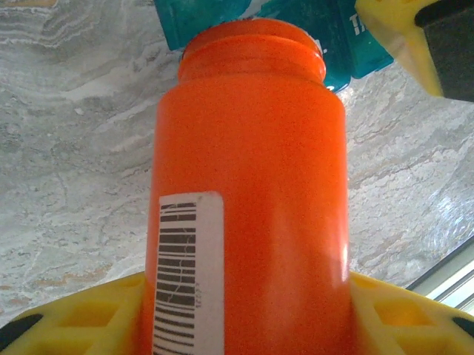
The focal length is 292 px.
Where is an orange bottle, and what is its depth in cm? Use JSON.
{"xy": [252, 185], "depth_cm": 5.9}
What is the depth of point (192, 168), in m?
0.06
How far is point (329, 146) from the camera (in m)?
0.07
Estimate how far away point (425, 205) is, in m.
0.19
